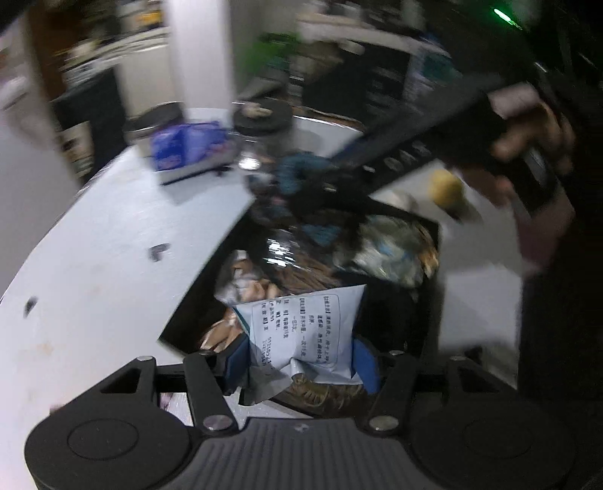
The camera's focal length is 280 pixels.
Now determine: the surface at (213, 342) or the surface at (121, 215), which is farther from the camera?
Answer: surface at (121, 215)
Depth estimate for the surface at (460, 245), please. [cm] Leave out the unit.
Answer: 31.5
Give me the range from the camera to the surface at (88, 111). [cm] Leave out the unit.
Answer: 73.2
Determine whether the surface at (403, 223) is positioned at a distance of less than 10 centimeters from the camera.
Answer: No
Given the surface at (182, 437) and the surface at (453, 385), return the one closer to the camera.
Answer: surface at (182, 437)
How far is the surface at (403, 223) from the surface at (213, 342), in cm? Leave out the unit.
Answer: 19.1
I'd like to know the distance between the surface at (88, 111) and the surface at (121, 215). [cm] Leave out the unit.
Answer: 91.1
